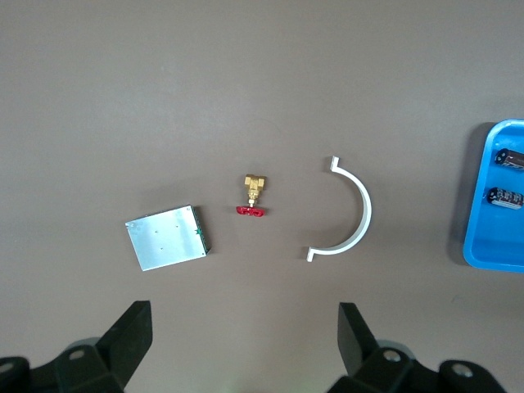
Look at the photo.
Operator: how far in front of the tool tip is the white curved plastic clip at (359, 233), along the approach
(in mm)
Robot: 410
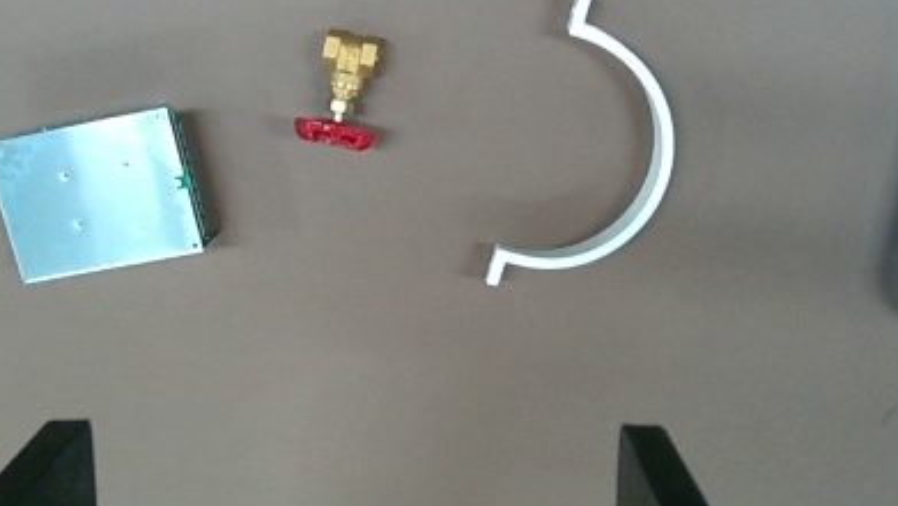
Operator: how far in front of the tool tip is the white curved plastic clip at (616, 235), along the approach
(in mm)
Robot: 411
